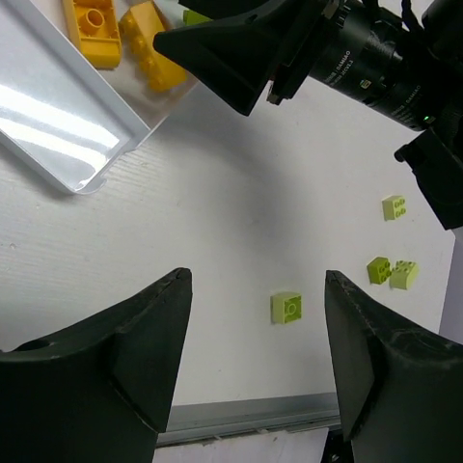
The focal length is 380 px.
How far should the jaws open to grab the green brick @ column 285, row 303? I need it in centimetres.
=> 3.8 cm
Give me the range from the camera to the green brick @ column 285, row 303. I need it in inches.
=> 17.9 in
